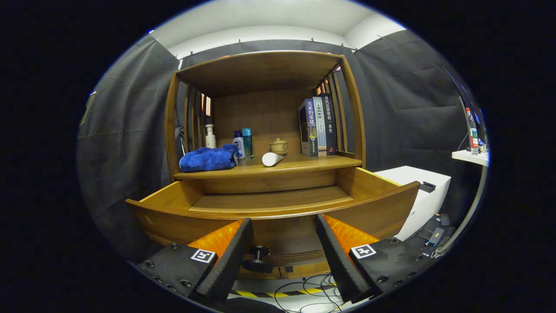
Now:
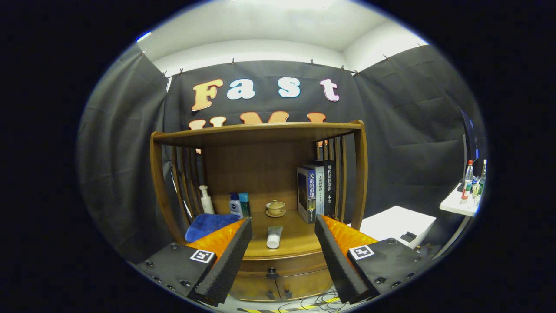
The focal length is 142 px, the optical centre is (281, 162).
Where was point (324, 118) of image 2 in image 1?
hidden
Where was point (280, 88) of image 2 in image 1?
hidden
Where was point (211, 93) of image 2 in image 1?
hidden
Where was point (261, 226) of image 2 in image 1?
hidden
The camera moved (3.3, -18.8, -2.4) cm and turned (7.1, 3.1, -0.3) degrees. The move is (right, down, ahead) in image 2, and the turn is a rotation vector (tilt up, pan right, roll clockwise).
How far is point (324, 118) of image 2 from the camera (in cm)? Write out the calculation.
In image 1: hidden, so can't triangulate
Estimated depth ≈ 110.7 cm
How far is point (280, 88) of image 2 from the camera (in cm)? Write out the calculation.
In image 1: hidden, so can't triangulate
Estimated depth ≈ 103.7 cm
